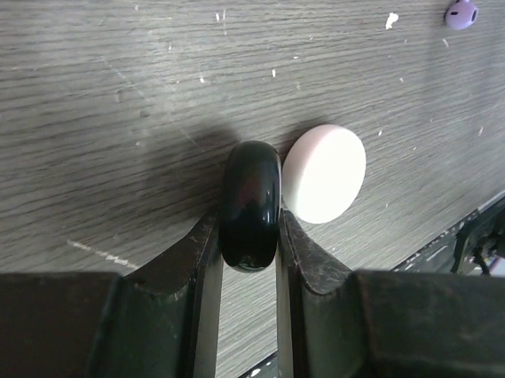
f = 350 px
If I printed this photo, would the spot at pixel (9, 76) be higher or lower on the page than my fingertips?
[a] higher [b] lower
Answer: [a] higher
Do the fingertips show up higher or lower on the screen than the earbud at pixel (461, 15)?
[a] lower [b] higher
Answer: [a] lower
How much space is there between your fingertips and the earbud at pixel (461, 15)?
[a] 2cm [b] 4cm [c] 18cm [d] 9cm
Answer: [c] 18cm
